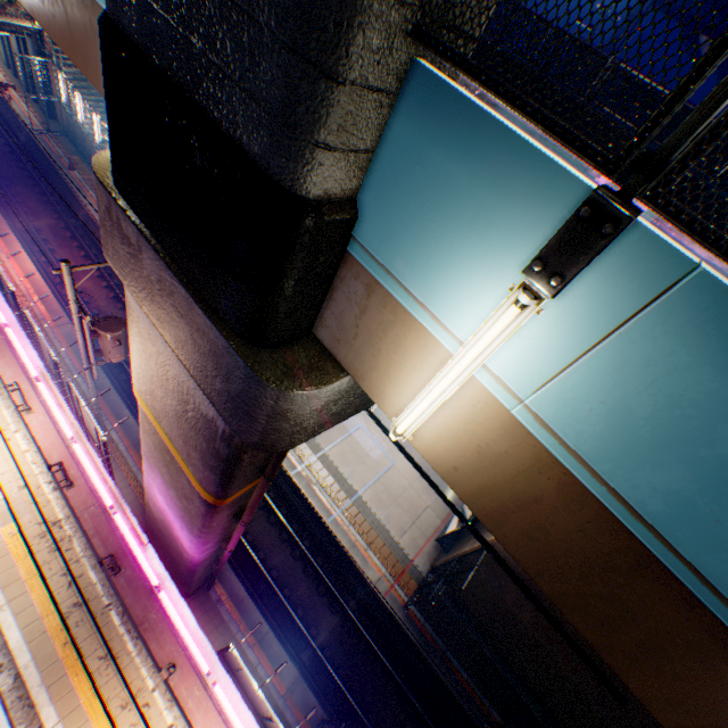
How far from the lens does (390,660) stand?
1680cm

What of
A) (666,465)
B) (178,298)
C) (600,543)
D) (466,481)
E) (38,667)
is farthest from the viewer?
(38,667)

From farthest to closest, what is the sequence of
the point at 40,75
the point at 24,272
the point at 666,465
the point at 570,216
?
1. the point at 40,75
2. the point at 24,272
3. the point at 666,465
4. the point at 570,216

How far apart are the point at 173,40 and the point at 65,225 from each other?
96.8 ft

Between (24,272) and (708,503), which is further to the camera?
(24,272)

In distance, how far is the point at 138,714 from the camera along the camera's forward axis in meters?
8.00

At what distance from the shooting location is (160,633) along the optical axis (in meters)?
8.20

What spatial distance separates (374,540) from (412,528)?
7.93 ft

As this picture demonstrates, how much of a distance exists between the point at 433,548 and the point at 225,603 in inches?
416

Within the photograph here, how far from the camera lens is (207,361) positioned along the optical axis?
13.7 feet

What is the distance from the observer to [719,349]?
1.86 m

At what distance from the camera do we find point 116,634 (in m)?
8.63

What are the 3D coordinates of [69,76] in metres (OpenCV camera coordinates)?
(-20.79, -20.31, 25.73)

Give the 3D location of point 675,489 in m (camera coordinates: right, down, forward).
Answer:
(1.90, 0.77, 2.22)

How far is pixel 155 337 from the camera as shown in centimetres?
534

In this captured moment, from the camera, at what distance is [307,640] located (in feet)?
52.1

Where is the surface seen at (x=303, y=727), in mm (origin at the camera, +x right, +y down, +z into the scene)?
(-2235, 13346, 13367)

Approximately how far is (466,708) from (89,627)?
15738 millimetres

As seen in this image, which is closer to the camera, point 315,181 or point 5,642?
point 315,181

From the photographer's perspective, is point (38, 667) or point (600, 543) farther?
point (38, 667)

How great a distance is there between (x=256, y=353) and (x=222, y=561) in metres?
10.4

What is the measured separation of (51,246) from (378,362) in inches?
1143

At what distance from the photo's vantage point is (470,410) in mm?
3047
